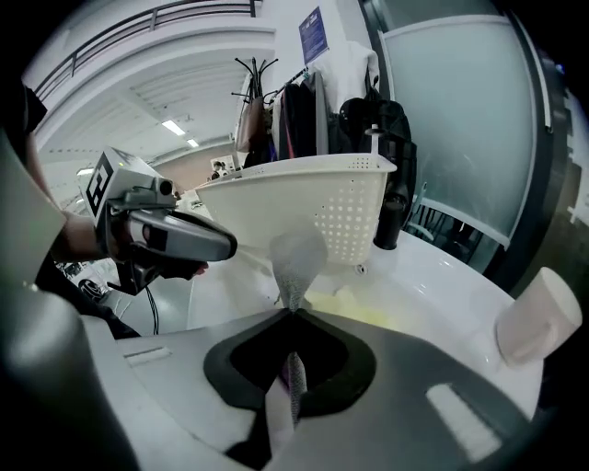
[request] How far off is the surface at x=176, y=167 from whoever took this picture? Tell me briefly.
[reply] Its depth is about 152 in.
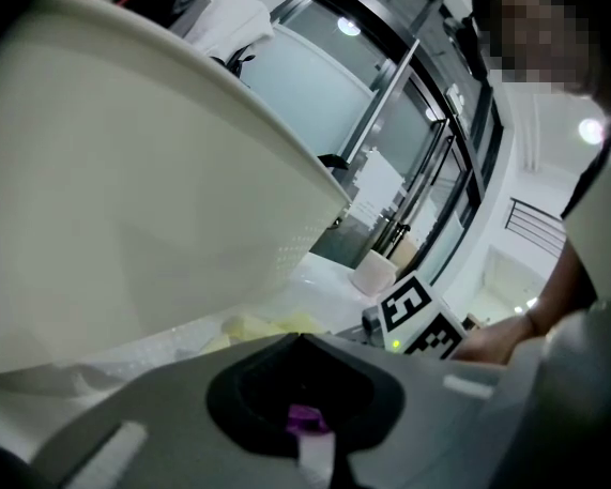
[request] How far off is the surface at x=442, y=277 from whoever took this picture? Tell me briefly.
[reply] Its depth is about 92 in.
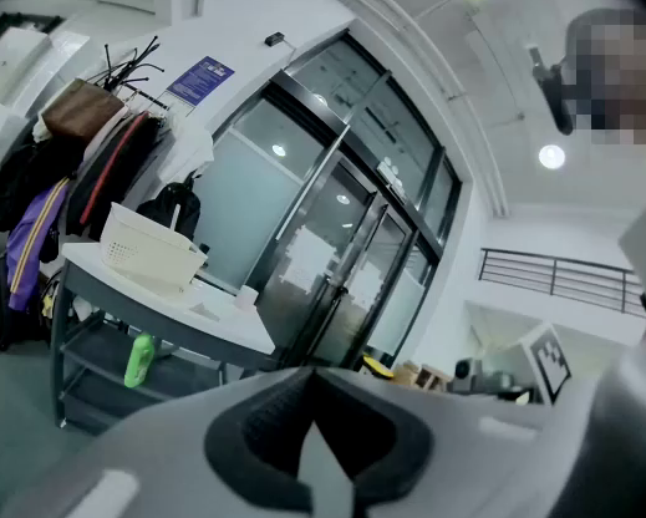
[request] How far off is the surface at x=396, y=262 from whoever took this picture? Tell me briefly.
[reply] Its depth is about 104 in.
